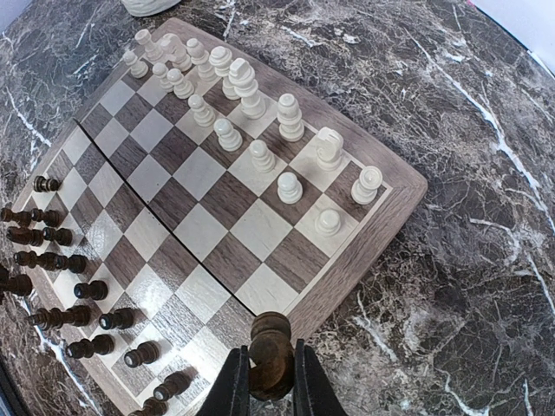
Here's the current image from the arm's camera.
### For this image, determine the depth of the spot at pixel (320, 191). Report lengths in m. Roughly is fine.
approximately 0.19 m

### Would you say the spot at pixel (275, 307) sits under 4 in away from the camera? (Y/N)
N

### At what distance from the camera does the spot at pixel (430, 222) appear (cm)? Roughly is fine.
approximately 20 cm

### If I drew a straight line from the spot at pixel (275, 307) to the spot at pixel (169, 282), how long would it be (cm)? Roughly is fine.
approximately 7 cm

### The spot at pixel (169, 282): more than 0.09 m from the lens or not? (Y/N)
Y

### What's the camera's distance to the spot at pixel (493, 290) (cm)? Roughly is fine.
approximately 18 cm

